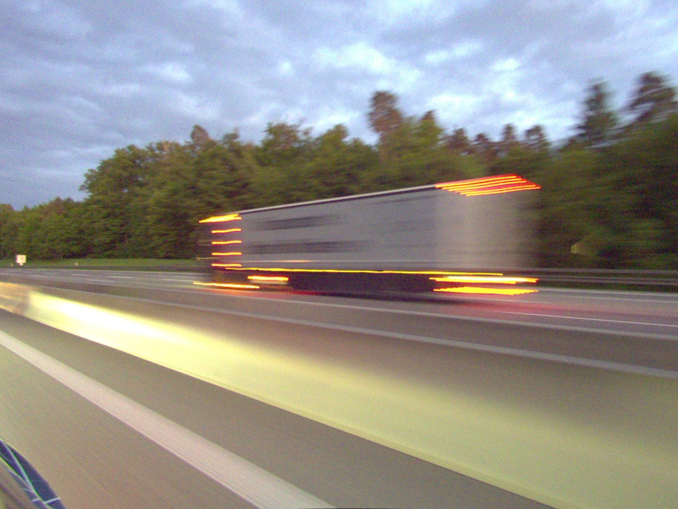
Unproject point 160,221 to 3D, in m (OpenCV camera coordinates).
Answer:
(-30.59, -5.59, 73.67)

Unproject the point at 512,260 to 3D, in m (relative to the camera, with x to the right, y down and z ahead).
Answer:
(5.12, 0.17, 12.32)

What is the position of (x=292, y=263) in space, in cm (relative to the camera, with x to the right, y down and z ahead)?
(-208, 39, 1896)

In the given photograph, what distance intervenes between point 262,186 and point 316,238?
4352 centimetres

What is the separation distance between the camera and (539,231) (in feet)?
40.2

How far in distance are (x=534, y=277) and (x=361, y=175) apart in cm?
3911

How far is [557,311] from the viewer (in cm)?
1242

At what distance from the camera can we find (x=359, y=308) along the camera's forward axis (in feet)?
45.2

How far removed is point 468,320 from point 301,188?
4908cm

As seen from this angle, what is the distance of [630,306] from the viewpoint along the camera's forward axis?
13.9 meters

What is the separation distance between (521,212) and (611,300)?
24.5ft

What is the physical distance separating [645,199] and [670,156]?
447 centimetres

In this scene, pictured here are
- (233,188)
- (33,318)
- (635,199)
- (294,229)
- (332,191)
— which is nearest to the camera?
(33,318)

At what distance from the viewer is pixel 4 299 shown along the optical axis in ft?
46.8

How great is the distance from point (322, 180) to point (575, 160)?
3164 cm

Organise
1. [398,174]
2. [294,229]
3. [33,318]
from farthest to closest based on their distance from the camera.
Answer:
[398,174] > [294,229] > [33,318]

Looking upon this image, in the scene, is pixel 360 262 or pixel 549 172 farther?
pixel 549 172

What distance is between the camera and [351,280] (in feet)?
54.0

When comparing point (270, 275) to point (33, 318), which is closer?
point (33, 318)

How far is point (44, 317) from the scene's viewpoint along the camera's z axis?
10385 millimetres

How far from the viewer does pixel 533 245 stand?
12.0m

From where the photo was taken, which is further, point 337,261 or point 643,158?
point 643,158

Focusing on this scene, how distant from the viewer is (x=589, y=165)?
117 feet
